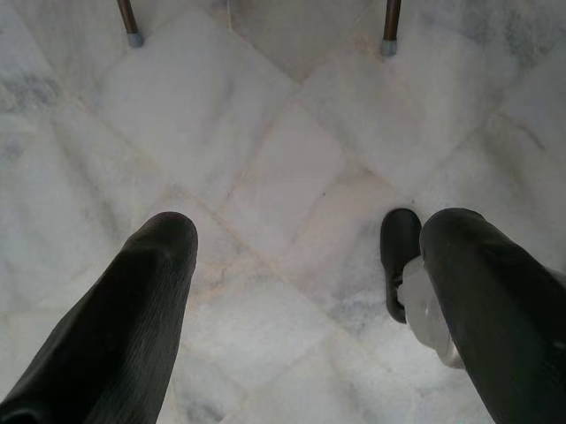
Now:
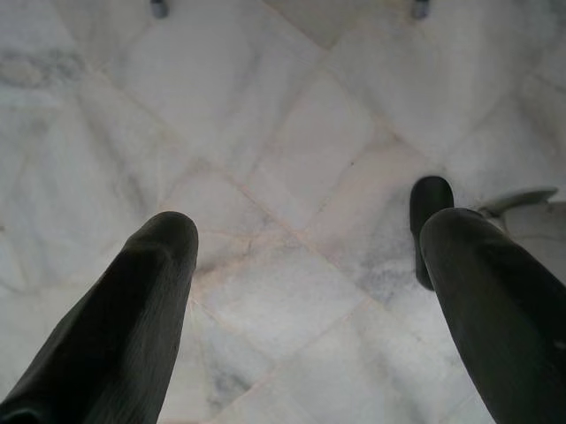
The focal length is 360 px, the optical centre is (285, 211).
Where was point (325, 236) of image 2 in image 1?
[297, 266]
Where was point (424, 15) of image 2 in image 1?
[393, 53]
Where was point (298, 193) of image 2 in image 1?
[271, 222]
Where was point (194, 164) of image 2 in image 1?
[168, 192]
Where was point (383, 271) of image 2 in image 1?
[354, 301]
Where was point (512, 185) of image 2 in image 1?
hidden
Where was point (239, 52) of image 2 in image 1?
[214, 83]
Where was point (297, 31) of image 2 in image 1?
[271, 64]
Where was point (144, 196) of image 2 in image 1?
[117, 223]
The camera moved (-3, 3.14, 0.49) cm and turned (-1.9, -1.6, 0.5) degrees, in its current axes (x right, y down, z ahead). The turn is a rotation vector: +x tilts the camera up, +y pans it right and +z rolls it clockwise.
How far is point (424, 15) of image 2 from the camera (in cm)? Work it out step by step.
Match in image 1: (393, 53)
Lens distortion: small
Without the rotation = (393, 53) rotated by (1.9, 1.6, -0.5) degrees = (404, 36)
Shift in y = 36 - 15 = 21 px
Pixels from centre = 36 - 211 = -175 px
Depth = (focal length · move down - pixels from centre · move ahead) / shift = (360 · 3.14 - (-175) · 0.49) / 21 = (1130.4 - (-85.75)) / 21 = 1216.15 / 21 = 57.9 cm
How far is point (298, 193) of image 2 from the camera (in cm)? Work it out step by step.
Match in image 1: (271, 222)
Lens distortion: small
Without the rotation = (271, 222) rotated by (1.9, 1.6, -0.5) degrees = (281, 210)
Shift in x = 281 - 298 = -17 px
Pixels from centre = 281 - 285 = -4 px
Depth = (focal length · move right - pixels from centre · move ahead) / shift = (360 · (-3) - (-4) · 0.49) / (-17) = (-1080 - (-1.96)) / (-17) = -1078.04 / (-17) = 63.4 cm
